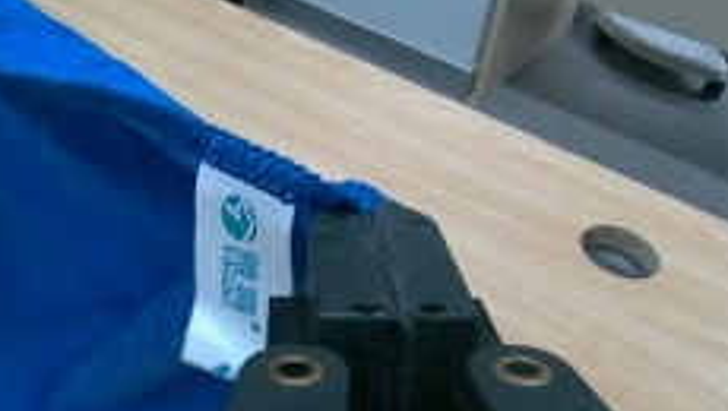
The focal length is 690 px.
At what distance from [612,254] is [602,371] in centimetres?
10.0

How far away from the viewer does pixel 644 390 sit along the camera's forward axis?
0.366 m

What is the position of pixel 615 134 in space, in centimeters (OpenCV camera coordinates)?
(59.4, -16.9, 169.2)

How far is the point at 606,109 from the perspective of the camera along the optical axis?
1.775 meters

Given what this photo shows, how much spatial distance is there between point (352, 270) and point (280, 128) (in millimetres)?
423

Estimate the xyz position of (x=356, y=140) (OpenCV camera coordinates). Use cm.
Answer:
(-0.7, -4.7, 50.7)

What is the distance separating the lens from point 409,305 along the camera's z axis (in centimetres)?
8.2

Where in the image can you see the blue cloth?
(14, 295)

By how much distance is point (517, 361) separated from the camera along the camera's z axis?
0.074 m

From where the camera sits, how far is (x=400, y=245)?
10.0 cm

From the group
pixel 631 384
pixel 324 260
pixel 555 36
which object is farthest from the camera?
pixel 555 36

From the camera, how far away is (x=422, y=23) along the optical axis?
1.713 metres

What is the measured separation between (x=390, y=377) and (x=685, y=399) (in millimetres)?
336

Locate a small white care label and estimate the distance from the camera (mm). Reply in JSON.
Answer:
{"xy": [235, 267], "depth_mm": 142}

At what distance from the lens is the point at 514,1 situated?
1634 mm

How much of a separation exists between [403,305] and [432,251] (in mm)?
17

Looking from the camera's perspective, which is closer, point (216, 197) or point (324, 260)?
point (324, 260)

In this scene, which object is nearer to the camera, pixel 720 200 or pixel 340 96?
pixel 340 96

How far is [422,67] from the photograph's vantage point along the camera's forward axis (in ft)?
5.777
